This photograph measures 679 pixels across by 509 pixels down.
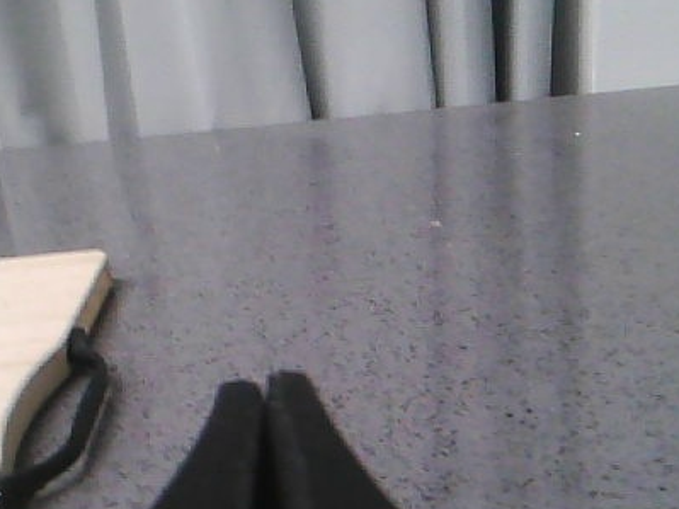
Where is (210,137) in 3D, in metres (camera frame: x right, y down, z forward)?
(-0.113, -0.103, 0.717)

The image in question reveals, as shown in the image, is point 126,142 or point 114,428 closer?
point 114,428

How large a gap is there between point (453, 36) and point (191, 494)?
2.242ft

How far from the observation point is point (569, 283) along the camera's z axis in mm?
402

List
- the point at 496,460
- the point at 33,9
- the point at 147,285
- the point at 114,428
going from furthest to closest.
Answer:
the point at 33,9, the point at 147,285, the point at 114,428, the point at 496,460

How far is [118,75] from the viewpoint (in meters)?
0.747

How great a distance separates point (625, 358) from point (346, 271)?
14.6cm

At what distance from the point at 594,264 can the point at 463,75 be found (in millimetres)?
356

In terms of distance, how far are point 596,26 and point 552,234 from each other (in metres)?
0.337

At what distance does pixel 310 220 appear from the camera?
0.506 metres

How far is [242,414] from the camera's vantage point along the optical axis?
0.333 feet

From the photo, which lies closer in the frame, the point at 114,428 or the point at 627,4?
the point at 114,428

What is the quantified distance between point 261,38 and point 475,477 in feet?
1.702

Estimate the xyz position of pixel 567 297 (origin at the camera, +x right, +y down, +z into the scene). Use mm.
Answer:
(102, 19, 389)

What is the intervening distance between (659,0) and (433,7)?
0.185 meters

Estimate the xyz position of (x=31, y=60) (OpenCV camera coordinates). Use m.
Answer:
(-0.276, -0.174, 0.722)

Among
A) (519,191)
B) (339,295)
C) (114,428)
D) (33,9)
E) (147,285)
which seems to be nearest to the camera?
(114,428)

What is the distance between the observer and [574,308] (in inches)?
14.88

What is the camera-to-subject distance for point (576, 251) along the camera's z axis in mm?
437

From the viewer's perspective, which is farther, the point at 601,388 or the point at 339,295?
the point at 339,295

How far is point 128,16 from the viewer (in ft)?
2.364

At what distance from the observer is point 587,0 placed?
715 mm

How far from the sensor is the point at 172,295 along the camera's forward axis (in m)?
0.421
